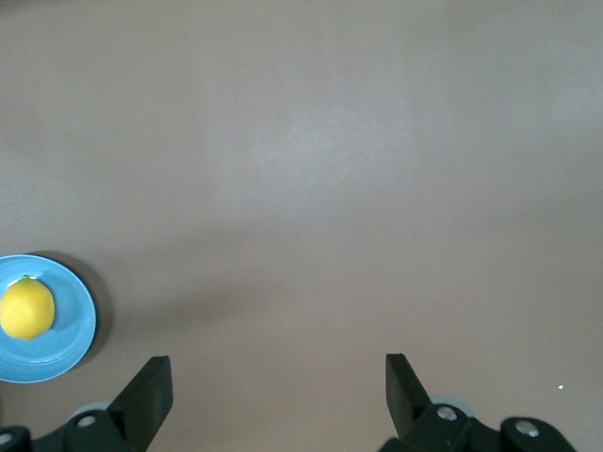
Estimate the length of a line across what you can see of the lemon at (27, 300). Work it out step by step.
Physical size ≈ 9.3 cm
Edge pixels: (27, 276), (27, 340)
Size in pixels = 340 - 276 = 64 px
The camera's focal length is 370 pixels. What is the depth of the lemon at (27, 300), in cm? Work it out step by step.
Distance from the camera = focal length * physical size / size in pixels = 370 * 9.3 / 64 = 53.8 cm
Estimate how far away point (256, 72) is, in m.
0.56
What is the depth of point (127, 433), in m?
0.11
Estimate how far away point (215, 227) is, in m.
0.58
